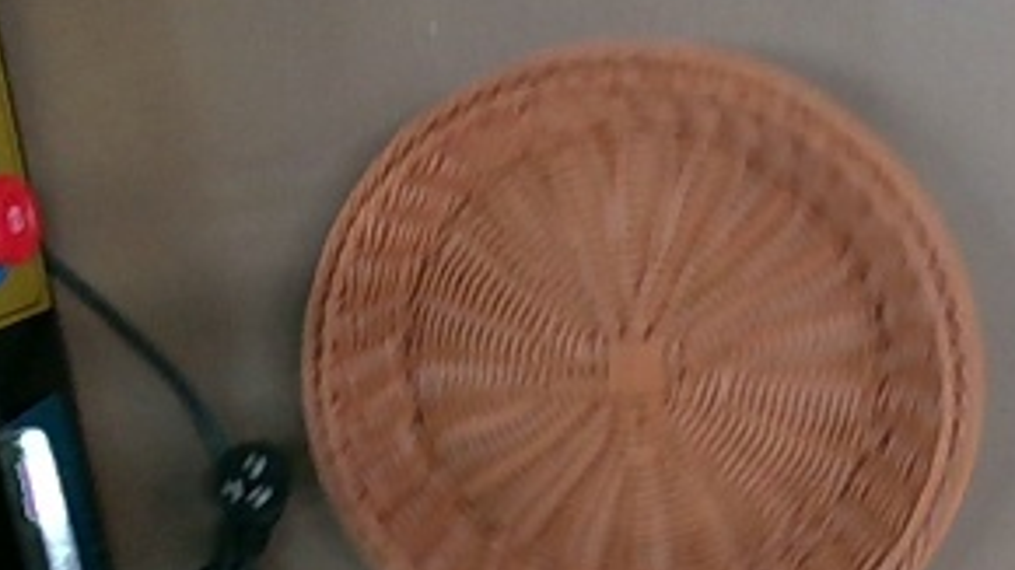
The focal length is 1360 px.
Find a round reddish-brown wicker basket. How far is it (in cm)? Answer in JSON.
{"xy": [645, 351], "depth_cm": 61.8}
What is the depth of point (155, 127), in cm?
65.3
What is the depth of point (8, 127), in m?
0.638
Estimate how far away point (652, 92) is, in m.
0.569
